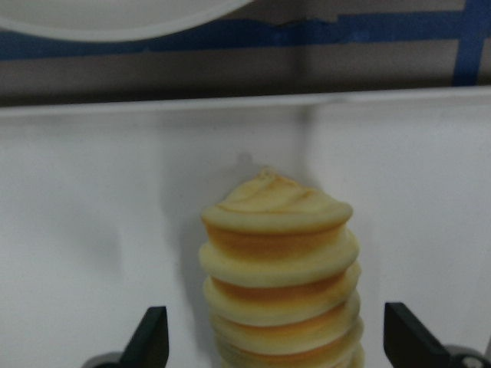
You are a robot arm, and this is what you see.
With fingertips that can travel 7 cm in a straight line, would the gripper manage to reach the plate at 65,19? nope
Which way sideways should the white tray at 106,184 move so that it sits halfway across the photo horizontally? right
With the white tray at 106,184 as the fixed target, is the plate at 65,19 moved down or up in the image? down
